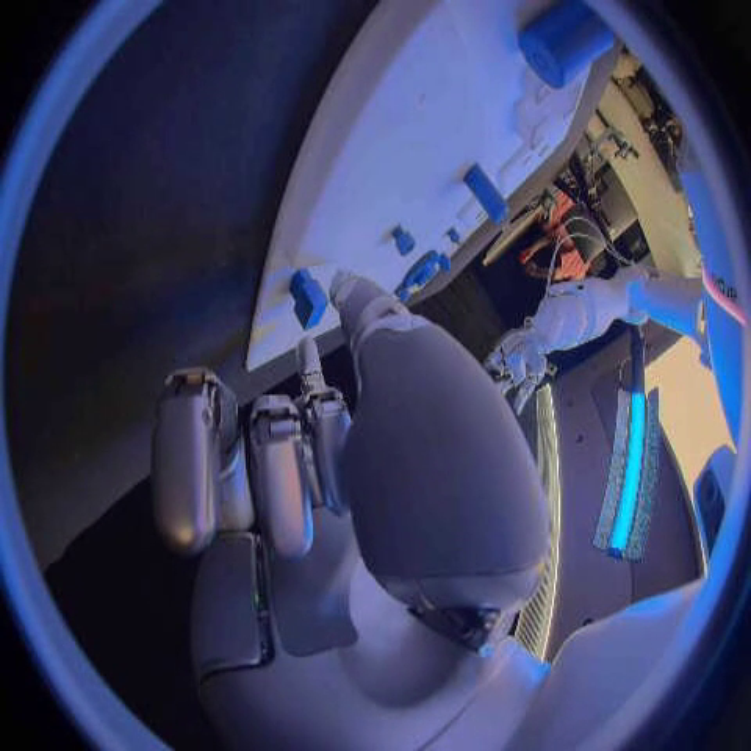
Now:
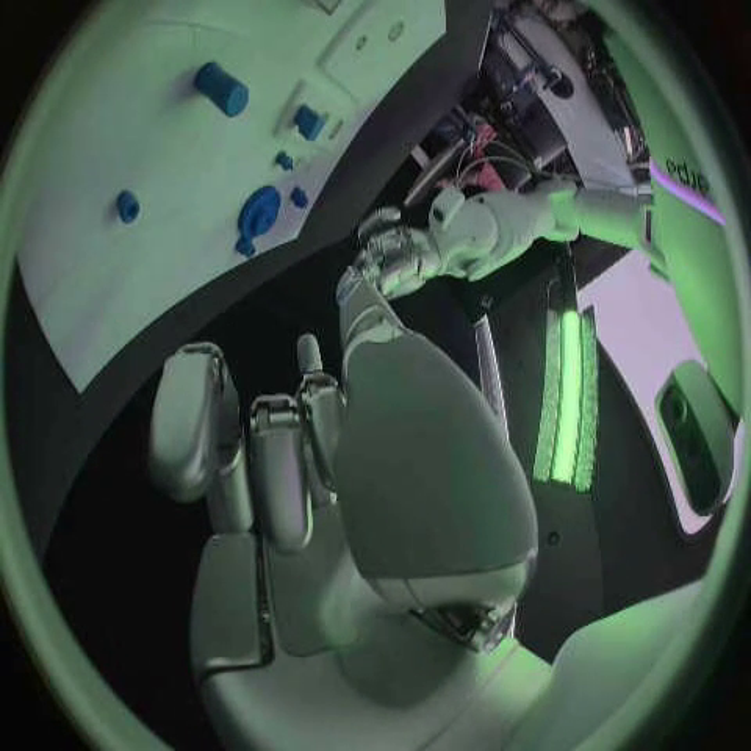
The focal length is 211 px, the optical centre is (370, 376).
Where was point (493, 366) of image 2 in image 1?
[553, 438]
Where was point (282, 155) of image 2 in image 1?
[452, 230]
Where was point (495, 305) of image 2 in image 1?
[558, 374]
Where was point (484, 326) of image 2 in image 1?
[547, 395]
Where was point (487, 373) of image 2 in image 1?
[546, 444]
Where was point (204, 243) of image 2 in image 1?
[383, 283]
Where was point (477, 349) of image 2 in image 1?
[539, 418]
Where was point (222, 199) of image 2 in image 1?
[412, 254]
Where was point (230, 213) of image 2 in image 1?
[407, 265]
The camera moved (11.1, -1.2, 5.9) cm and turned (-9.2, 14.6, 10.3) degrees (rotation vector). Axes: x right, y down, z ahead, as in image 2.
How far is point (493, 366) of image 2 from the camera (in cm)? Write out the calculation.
Match in image 1: (553, 438)
Lens distortion: too large to triangulate
Estimated depth ≈ 219.5 cm
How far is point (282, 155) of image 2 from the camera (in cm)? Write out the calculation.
Match in image 1: (452, 230)
Lens distortion: too large to triangulate
Estimated depth ≈ 16.8 cm
